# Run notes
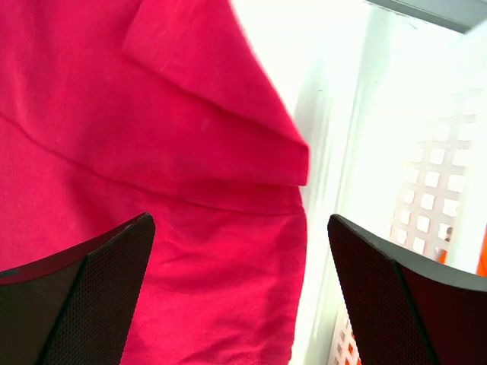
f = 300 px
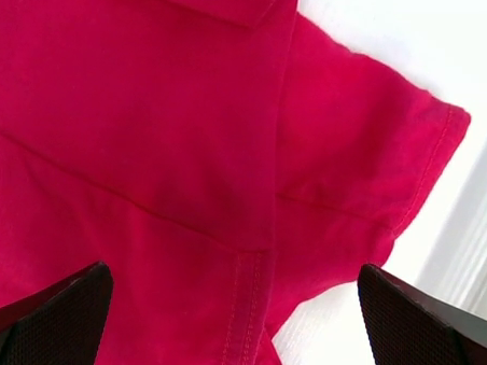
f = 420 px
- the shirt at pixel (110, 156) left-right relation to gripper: Left
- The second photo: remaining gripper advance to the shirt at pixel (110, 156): 0.041 m
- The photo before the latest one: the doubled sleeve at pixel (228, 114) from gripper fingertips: 0.062 m
